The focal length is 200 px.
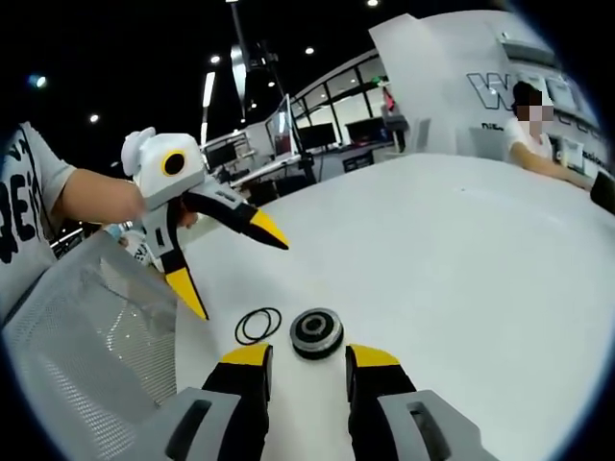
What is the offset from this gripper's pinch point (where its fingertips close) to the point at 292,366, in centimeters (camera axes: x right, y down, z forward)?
(-1.7, 3.6, 1.6)

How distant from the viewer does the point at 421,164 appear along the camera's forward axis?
0.609m

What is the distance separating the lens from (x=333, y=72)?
2500 mm

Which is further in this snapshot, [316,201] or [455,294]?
[316,201]

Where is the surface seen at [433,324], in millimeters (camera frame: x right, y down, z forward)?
(101, 65, 134)

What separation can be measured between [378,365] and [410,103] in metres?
2.325

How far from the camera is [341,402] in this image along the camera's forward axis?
10.5 cm

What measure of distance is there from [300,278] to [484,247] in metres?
0.238

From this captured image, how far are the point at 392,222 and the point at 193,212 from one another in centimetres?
28.2

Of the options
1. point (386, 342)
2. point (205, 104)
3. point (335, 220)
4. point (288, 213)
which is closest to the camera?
point (386, 342)

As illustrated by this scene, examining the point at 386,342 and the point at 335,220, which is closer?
the point at 386,342

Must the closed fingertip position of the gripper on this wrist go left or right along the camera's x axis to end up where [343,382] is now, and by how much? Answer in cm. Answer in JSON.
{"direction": "right", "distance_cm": 2.0}

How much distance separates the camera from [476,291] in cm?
14.0

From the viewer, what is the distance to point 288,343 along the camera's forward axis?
0.164 metres

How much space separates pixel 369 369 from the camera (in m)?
0.070

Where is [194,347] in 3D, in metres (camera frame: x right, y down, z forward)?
(-0.127, 0.114, 0.179)

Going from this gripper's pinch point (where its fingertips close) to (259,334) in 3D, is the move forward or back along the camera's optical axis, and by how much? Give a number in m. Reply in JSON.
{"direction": "forward", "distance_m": 0.054}

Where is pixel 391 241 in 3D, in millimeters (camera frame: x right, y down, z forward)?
(109, -4, 255)

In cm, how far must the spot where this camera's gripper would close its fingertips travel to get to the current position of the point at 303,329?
2.6

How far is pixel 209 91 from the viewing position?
80.97 inches

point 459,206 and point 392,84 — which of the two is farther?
point 392,84

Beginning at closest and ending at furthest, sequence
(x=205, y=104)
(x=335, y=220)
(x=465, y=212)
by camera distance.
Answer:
(x=465, y=212) → (x=335, y=220) → (x=205, y=104)

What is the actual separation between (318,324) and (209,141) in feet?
14.958

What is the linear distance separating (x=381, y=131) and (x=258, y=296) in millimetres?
2595

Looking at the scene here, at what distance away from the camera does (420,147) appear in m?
1.591

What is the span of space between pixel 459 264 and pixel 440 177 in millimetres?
387

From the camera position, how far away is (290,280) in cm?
24.4
